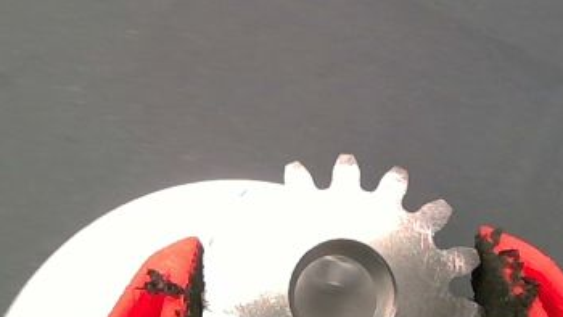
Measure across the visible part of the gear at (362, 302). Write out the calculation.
Real span ≈ 3.7 cm
Edge pixels: (209, 302), (472, 302)
Span in pixels = 472 - 209 = 263 px
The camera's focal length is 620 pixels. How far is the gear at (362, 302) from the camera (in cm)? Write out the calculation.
Depth = focal length * real span / span in pixels = 620 * 3.7 / 263 = 8.7 cm
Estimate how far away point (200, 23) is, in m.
0.19
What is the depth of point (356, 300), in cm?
9.4
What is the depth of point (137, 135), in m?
0.18
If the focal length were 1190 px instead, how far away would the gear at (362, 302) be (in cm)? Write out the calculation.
Depth = focal length * real span / span in pixels = 1190 * 3.7 / 263 = 16.7 cm
